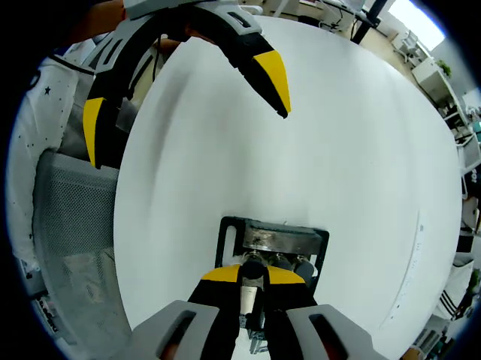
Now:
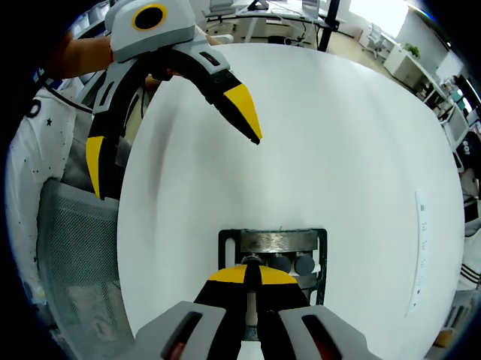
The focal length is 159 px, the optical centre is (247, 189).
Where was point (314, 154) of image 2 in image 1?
[333, 150]
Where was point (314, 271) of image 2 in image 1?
[313, 275]
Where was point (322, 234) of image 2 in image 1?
[324, 238]
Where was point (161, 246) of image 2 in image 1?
[157, 222]
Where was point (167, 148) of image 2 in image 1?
[175, 116]
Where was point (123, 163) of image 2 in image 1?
[126, 127]
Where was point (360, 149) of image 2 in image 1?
[379, 155]
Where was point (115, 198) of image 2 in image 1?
[114, 167]
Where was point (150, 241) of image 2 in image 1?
[146, 215]
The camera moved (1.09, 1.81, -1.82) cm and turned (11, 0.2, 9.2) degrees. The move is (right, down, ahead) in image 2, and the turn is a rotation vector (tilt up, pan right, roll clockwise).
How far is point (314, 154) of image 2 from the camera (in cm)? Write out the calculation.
In image 1: (333, 150)
Lens distortion: too large to triangulate
Depth: about 21.9 cm
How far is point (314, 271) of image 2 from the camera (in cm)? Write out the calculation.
In image 1: (313, 275)
Lens distortion: too large to triangulate
Depth: about 13.5 cm
